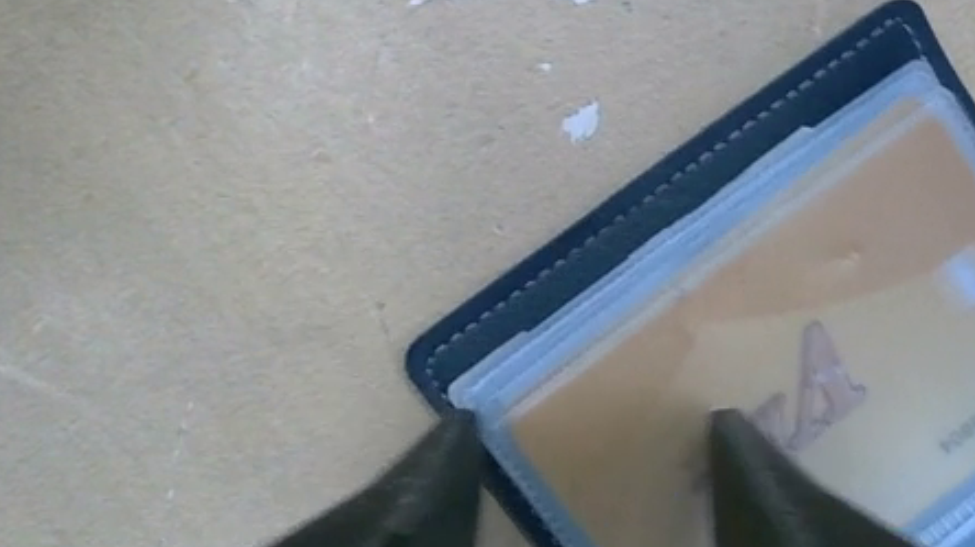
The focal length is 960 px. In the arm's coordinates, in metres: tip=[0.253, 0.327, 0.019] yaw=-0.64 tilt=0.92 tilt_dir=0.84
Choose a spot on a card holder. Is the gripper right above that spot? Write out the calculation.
Card holder: at (822, 282)
Going straight down, the gripper lands at: (591, 427)
Offset right in the image ~ 0.038 m
Offset up in the image ~ 0.023 m
Image right, in the arm's axes = (cos(yaw), sin(yaw)) = (cos(-0.64), sin(-0.64)) = (0.802, -0.597)
Image up, in the arm's axes = (-sin(yaw), cos(yaw)) = (0.597, 0.802)
Move = offset right * image right + offset up * image up = 0.038 * (0.802, -0.597) + 0.023 * (0.597, 0.802) = (0.044, -0.004) m
Goal = tip + move = (0.253, 0.327) + (0.044, -0.004) = (0.297, 0.323) m
Distance to move = sqrt(0.044**2 + (-0.004)**2) = 0.044 m
Lined up (within 0.02 m)? 0.044 >= 0.02, so no
